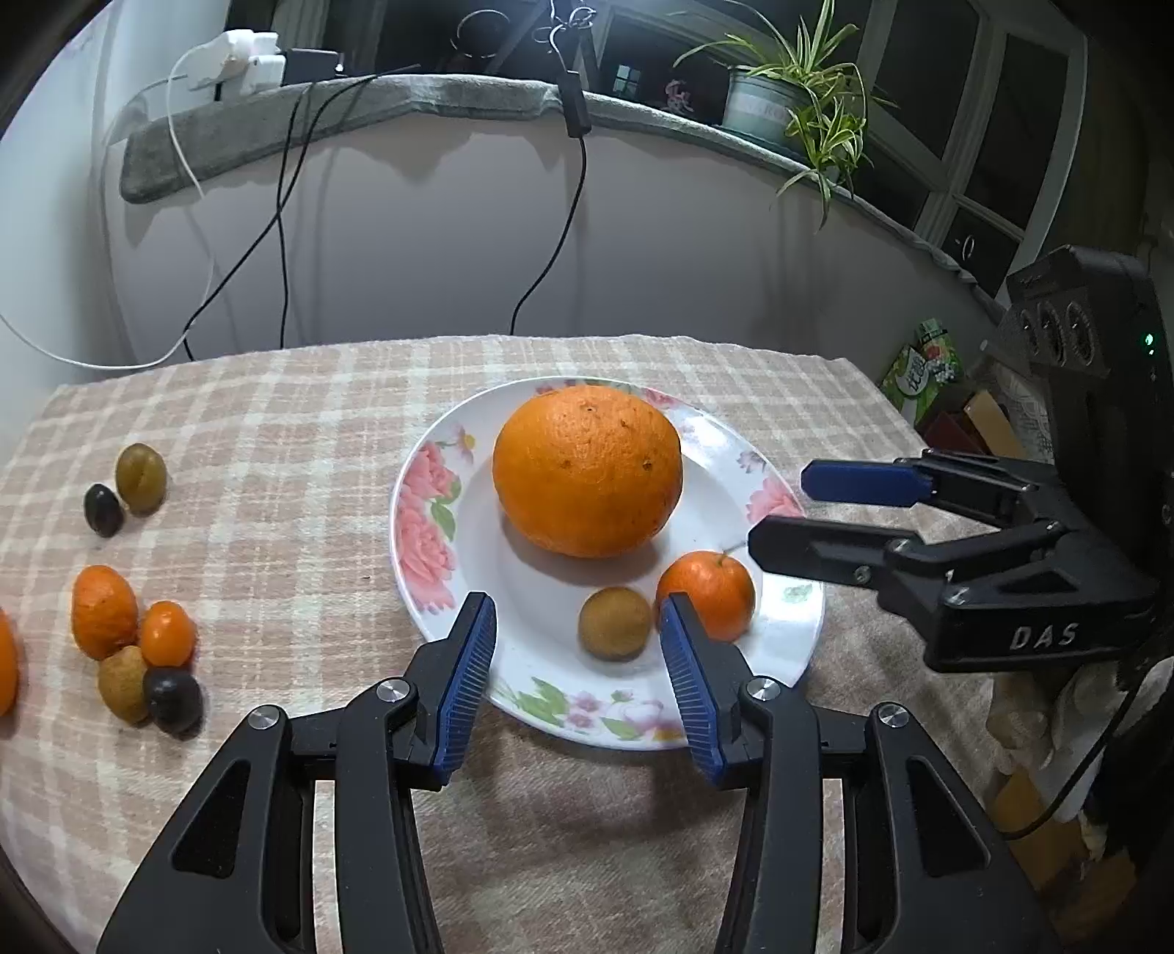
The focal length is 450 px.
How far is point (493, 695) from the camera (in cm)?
11.7
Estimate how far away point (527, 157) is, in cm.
34.1
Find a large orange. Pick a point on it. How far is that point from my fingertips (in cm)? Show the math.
Where the fingertips would meet: pixel (577, 605), depth ≈ 13.1 cm
Large orange: pixel (585, 461), depth ≈ 15.2 cm
Ahead = object depth - fingertip depth = 15.2 - 13.1 = 2.1 cm
Right of the fingertips ≈ 0.3 cm
Down from the fingertips ≈ -4.3 cm
Total distance = sqrt(ahead^2 + right^2 + down^2) = sqrt(2.1^2 + 0.3^2 + (-4.3)^2) = 4.8 cm
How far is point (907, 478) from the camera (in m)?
0.152
